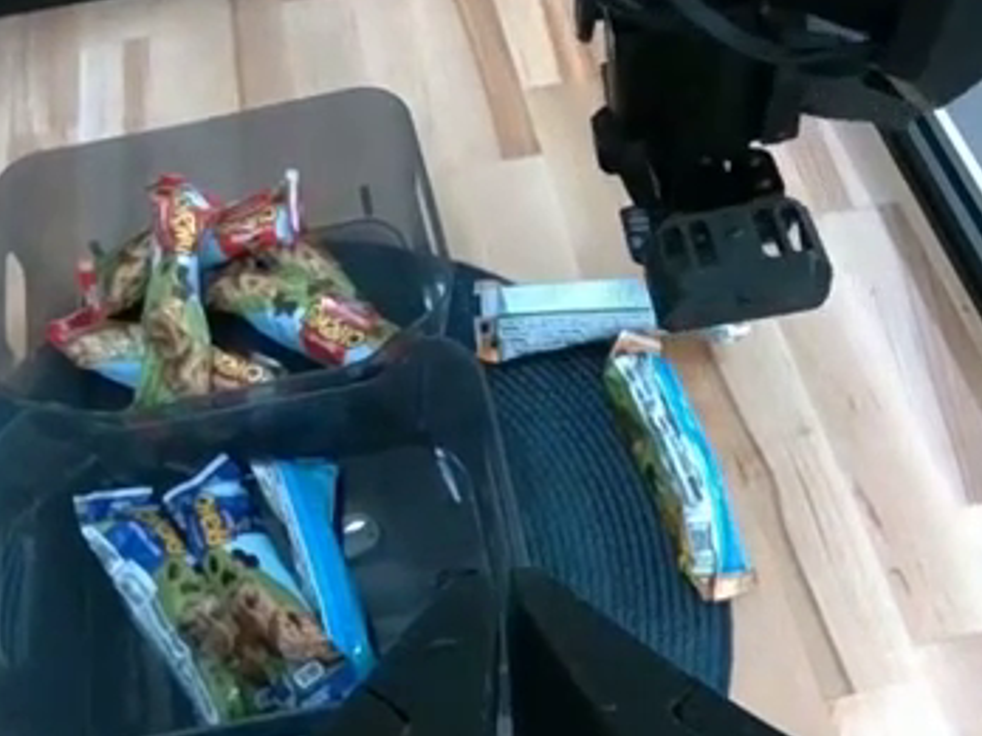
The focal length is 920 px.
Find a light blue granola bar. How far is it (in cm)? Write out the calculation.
Position in the image: (675, 466)
Opposite edges: (624, 337), (734, 597)
Size in the image = √((734 - 624)² + (597 - 337)²) = 282 px
True size ≈ 12.7 cm
Distance = focal length · true size / size in the image = 920 · 12.7 / 282 = 41.4 cm
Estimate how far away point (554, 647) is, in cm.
8.3
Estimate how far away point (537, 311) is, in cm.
43.4
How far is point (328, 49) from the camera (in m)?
0.564
